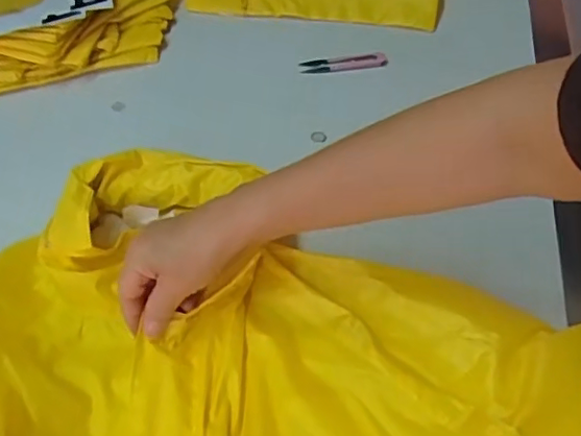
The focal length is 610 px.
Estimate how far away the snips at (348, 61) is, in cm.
72.9
